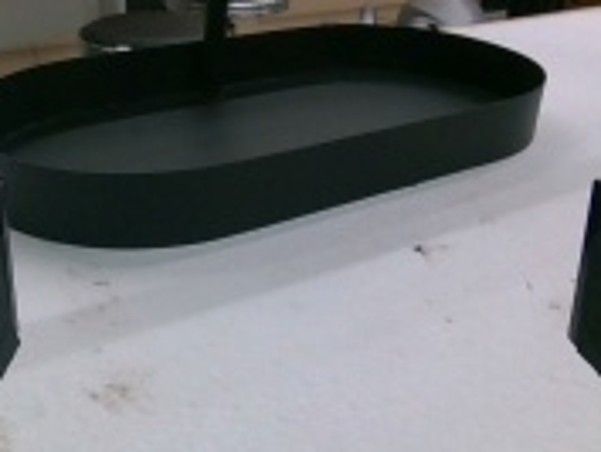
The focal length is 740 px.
Q1. Tell me the distance from the camera to the spot at (x=381, y=42). Report lengths in millimeters. Reply in plain English.
A1. The range from the camera to the spot at (x=381, y=42) is 465 mm.

Q2. Tell me the distance from the camera to the spot at (x=113, y=249). Report lengths in millimeters. Reply in plain English.
A2. The range from the camera to the spot at (x=113, y=249) is 261 mm.

Q3. Tell me the distance from the camera to the spot at (x=161, y=263). Report lengths in millimeters. Reply in plain English.
A3. The range from the camera to the spot at (x=161, y=263) is 256 mm.

Q4. Tell me the distance from the camera to the spot at (x=524, y=1). Report lengths in millimeters. Reply in plain English.
A4. The range from the camera to the spot at (x=524, y=1) is 1644 mm.

Q5. Tell me the distance from the camera to the spot at (x=378, y=423). Report lengths in millimeters. Reply in plain English.
A5. The range from the camera to the spot at (x=378, y=423) is 193 mm.

Q6. Tell me the distance from the camera to the spot at (x=127, y=103). Report lengths in millimeters. Reply in plain English.
A6. The range from the camera to the spot at (x=127, y=103) is 388 mm.

